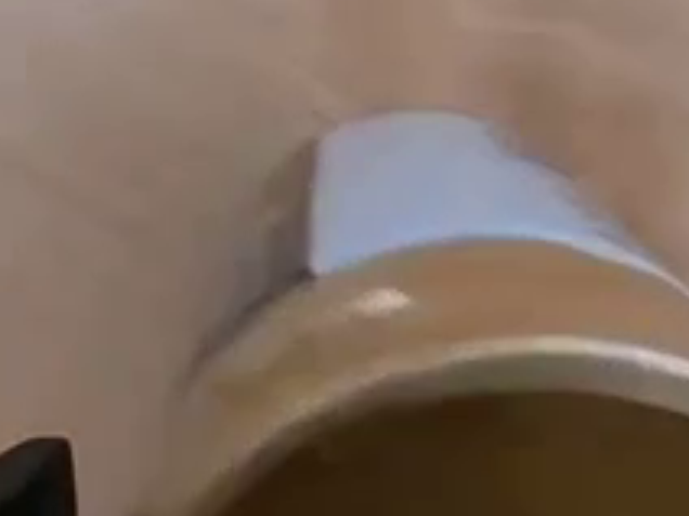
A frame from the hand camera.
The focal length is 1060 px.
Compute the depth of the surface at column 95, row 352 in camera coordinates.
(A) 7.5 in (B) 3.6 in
(A)
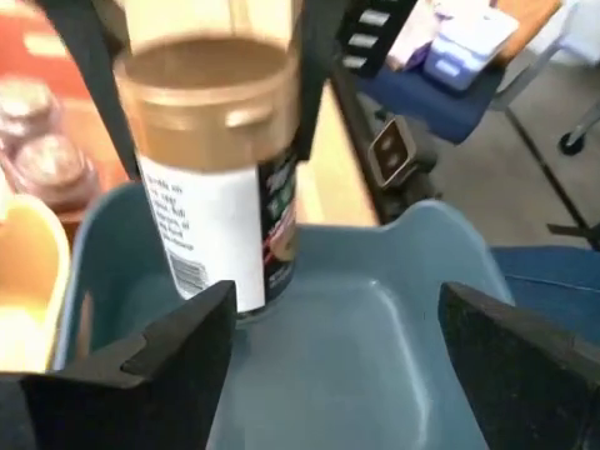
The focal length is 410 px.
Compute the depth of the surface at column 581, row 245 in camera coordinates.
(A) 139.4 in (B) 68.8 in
(B)
